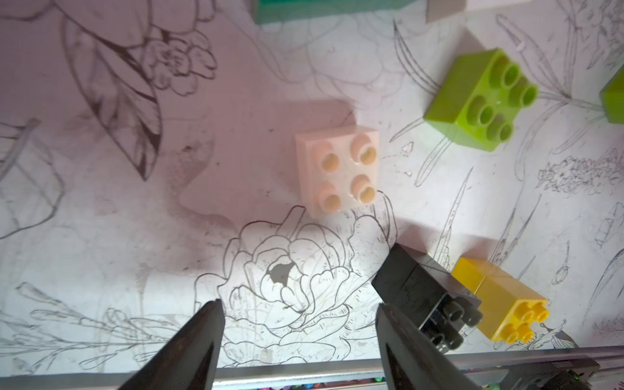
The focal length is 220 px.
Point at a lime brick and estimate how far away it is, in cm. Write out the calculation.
Position in the image: (486, 91)
Edge pixels: (446, 76), (514, 119)
Apparent span = √((514 − 446)² + (119 − 76)²) = 80 px
Physical span ≈ 3.7 cm
Depth = focal length × physical span / apparent span = 220 × 3.7 / 80 = 10.2 cm
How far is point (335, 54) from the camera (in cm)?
9.3
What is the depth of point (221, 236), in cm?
10.9
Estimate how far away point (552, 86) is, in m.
0.128
